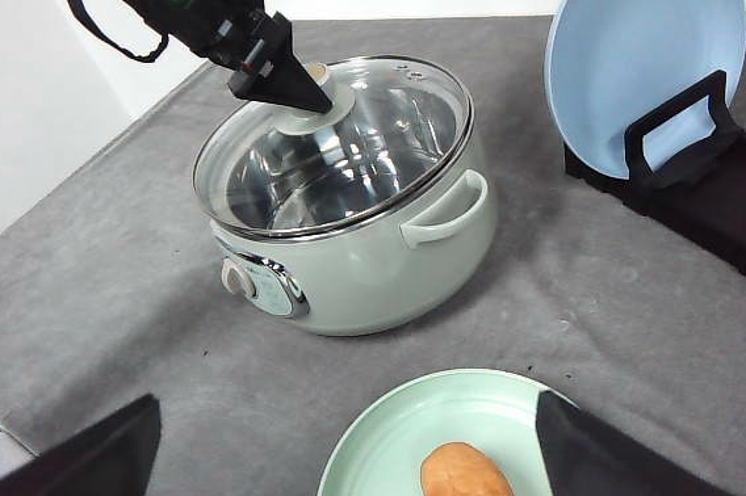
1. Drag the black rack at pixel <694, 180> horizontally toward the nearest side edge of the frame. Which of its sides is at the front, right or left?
right
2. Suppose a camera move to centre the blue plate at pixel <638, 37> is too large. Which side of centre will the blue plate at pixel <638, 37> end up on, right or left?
left
